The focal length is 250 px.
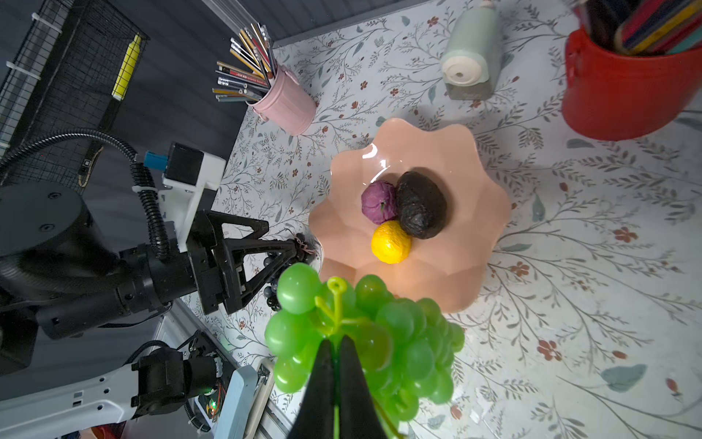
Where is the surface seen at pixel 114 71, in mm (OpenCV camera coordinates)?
(-403, -241, 443)

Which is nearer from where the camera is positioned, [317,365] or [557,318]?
[317,365]

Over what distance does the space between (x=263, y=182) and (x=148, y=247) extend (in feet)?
1.195

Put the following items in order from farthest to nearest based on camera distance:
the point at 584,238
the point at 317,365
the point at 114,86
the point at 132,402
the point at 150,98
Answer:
the point at 150,98
the point at 114,86
the point at 132,402
the point at 584,238
the point at 317,365

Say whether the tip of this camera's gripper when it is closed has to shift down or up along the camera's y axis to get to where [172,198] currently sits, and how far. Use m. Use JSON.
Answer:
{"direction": "up", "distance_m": 0.064}

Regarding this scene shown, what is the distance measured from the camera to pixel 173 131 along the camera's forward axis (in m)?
0.637

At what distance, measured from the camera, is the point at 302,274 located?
113mm

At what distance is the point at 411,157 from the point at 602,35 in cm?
19.6

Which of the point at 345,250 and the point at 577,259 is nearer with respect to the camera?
the point at 577,259

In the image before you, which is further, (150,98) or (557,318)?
(150,98)

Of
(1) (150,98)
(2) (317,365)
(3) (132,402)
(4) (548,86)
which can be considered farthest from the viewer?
(1) (150,98)

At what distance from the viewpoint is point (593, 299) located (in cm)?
23.7

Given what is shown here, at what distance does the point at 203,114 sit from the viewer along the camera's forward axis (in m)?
0.683

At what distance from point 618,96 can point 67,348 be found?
3.381 feet

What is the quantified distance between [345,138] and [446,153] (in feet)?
0.701

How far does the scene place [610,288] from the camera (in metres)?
0.233

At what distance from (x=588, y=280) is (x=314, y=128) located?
18.66 inches

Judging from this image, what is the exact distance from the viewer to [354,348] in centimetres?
8.6

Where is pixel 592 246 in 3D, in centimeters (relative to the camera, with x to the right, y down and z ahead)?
(25.5, 3.1, 24.6)

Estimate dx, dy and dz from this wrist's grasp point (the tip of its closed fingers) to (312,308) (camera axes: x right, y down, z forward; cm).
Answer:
(-1.0, -1.1, 1.5)

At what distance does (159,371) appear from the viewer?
16.03 inches

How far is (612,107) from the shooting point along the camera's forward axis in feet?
0.724

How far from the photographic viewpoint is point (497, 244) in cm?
29.1

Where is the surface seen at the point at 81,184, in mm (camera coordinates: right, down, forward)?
(-445, -47, 426)

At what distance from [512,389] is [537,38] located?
1.309ft

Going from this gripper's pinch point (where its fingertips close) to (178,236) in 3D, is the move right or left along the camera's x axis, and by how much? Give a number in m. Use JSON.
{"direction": "left", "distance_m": 0.149}

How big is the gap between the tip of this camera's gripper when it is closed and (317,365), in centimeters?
1.8
